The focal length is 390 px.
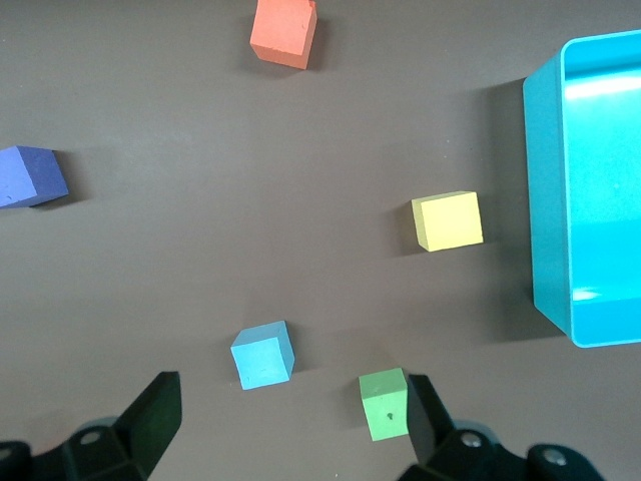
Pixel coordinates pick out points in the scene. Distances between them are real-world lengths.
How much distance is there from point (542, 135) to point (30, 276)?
27.00 inches

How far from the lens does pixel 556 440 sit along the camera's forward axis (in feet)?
1.807

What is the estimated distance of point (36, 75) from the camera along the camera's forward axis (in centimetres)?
49.3

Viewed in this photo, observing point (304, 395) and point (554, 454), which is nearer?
point (554, 454)

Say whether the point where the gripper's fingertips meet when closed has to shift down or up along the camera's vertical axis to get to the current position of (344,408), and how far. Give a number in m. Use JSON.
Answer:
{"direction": "down", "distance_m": 0.178}

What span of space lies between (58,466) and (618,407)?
2.225 ft

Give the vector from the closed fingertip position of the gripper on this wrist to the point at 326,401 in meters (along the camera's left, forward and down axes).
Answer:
(-0.015, 0.387, 0.167)

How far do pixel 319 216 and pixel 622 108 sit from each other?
1.303 ft

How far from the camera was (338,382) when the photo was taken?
1.790ft

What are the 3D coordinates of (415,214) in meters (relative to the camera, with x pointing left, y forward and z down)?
(-0.117, 0.493, -0.034)

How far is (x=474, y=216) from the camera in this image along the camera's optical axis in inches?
17.40

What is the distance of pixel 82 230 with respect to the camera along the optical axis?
1.715ft

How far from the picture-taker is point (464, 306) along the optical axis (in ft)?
1.715

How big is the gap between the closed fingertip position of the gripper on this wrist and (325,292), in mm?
362

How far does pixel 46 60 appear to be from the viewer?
489 mm

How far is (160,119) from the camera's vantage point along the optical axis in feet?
1.628

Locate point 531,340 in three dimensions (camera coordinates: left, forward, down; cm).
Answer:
(-28.6, 52.8, 13.5)

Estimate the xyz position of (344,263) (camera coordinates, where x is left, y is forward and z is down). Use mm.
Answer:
(-28, 518, 28)

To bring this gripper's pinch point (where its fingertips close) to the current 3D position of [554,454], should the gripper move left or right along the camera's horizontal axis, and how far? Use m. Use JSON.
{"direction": "right", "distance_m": 0.068}

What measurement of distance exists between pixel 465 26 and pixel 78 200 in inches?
21.45

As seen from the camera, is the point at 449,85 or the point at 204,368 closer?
the point at 449,85

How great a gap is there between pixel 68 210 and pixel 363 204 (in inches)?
15.58

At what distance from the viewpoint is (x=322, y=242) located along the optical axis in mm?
514

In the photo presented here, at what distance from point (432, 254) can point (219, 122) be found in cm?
32.4

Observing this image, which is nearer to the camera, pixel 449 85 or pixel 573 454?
pixel 573 454
